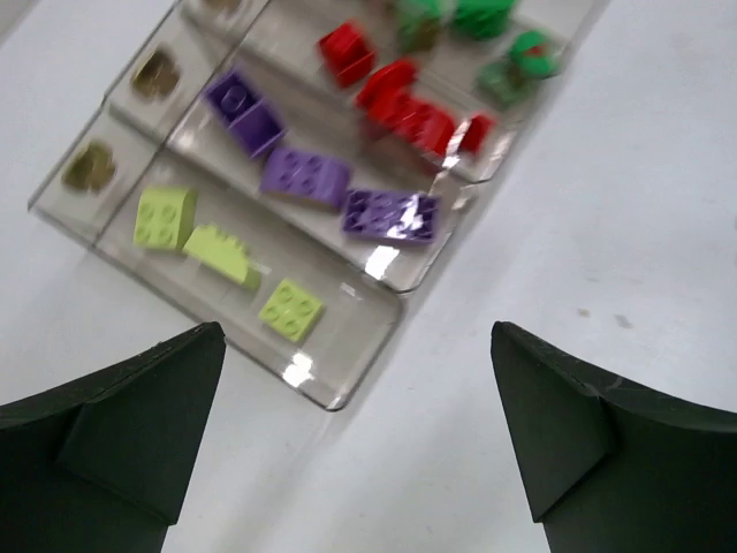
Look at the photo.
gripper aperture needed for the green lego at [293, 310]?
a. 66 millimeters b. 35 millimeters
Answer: b
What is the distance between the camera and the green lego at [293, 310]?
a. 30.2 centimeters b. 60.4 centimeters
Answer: a
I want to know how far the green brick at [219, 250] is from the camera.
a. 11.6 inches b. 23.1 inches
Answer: a
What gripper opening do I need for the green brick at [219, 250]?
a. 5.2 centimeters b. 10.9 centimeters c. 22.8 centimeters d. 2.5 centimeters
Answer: d
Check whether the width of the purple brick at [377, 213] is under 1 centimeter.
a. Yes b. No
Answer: b
